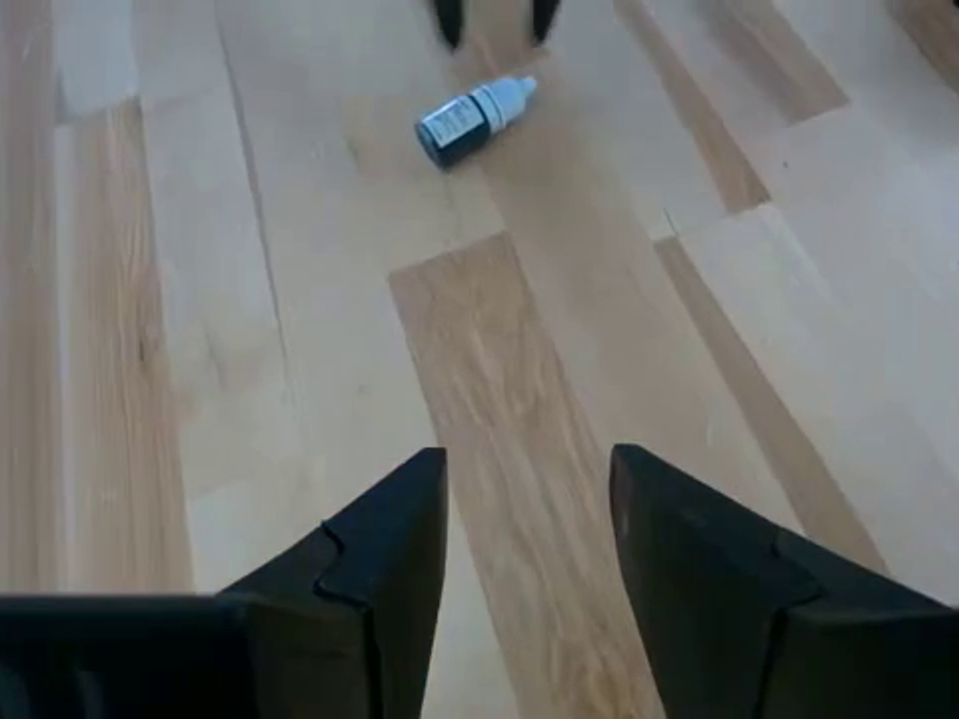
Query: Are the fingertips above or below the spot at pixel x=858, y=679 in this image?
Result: Above.
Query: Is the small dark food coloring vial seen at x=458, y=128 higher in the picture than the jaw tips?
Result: Yes.
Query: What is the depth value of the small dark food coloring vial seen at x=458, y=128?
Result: Approx. 23.7 cm.
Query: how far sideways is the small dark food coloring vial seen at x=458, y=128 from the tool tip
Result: Left 1.6 cm.
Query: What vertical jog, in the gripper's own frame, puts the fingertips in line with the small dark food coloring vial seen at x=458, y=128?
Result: Up 5.6 cm.
